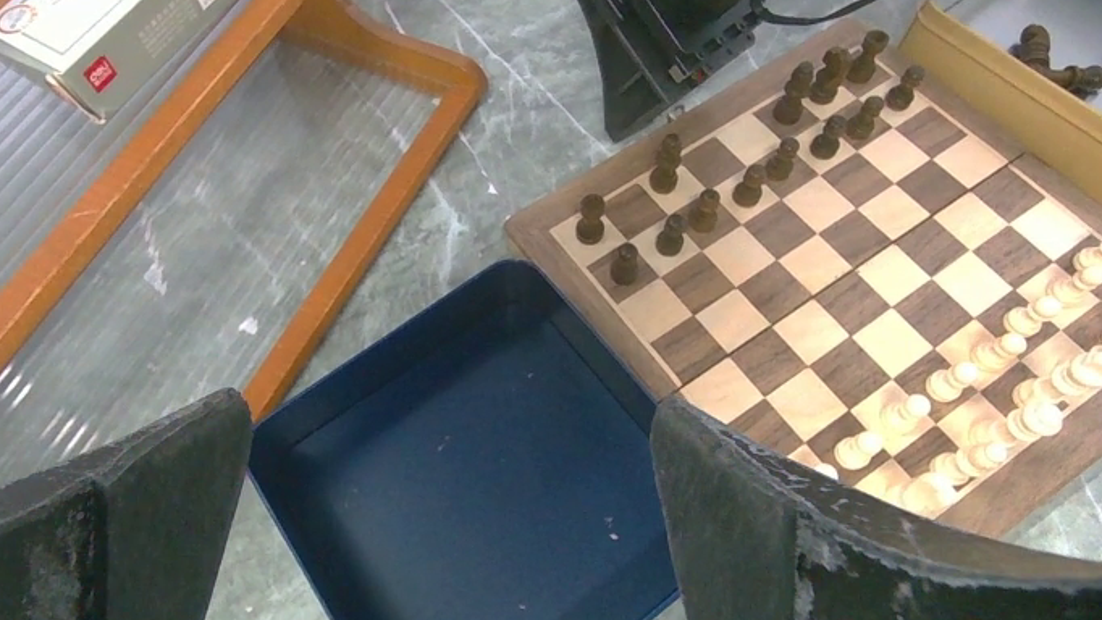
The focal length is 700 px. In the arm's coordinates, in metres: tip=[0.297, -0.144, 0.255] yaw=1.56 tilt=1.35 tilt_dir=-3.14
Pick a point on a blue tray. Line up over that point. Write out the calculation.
Blue tray: at (451, 475)
Going straight down, the gripper lands at: (499, 556)
Gap right in the picture ≈ -0.026 m
Gap up in the picture ≈ 0.044 m
Picture right, in the arm's axes = (cos(yaw), sin(yaw)) = (cos(1.56), sin(1.56)) = (0.011, 1.000)
Picture up, in the arm's axes = (-sin(yaw), cos(yaw)) = (-1.000, 0.011)
Move = gap right × picture right + gap up × picture up = -0.026 × (0.011, 1.000) + 0.044 × (-1.000, 0.011) = (-0.044, -0.026) m
Target = tip + move = (0.297, -0.144) + (-0.044, -0.026) = (0.253, -0.170) m
Length of the move = √((-0.044)² + (-0.026)²) = 0.051 m
Lined up to begin with (within 0.02 m)? 0.051 ≥ 0.02, so no
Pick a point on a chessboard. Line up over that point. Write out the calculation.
Chessboard: at (874, 289)
Going straight down, the gripper lands at: (499, 556)
Gap right in the picture ≈ 0.213 m
Gap up in the picture ≈ 0.138 m
Picture right, in the arm's axes = (cos(yaw), sin(yaw)) = (cos(1.56), sin(1.56)) = (0.011, 1.000)
Picture up, in the arm's axes = (-sin(yaw), cos(yaw)) = (-1.000, 0.011)
Move = gap right × picture right + gap up × picture up = 0.213 × (0.011, 1.000) + 0.138 × (-1.000, 0.011) = (-0.136, 0.215) m
Target = tip + move = (0.297, -0.144) + (-0.136, 0.215) = (0.161, 0.071) m
Length of the move = √((-0.136)² + 0.215²) = 0.254 m
Lined up to begin with (within 0.02 m)? 0.254 ≥ 0.02, so no
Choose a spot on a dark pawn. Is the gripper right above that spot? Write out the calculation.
Dark pawn: at (590, 230)
Going straight down, the gripper lands at: (499, 556)
Gap right in the picture ≈ 0.056 m
Gap up in the picture ≈ 0.180 m
Picture right, in the arm's axes = (cos(yaw), sin(yaw)) = (cos(1.56), sin(1.56)) = (0.011, 1.000)
Picture up, in the arm's axes = (-sin(yaw), cos(yaw)) = (-1.000, 0.011)
Move = gap right × picture right + gap up × picture up = 0.056 × (0.011, 1.000) + 0.180 × (-1.000, 0.011) = (-0.179, 0.058) m
Target = tip + move = (0.297, -0.144) + (-0.179, 0.058) = (0.118, -0.086) m
Length of the move = √((-0.179)² + 0.058²) = 0.188 m
Lined up (within 0.02 m)? 0.188 ≥ 0.02, so no
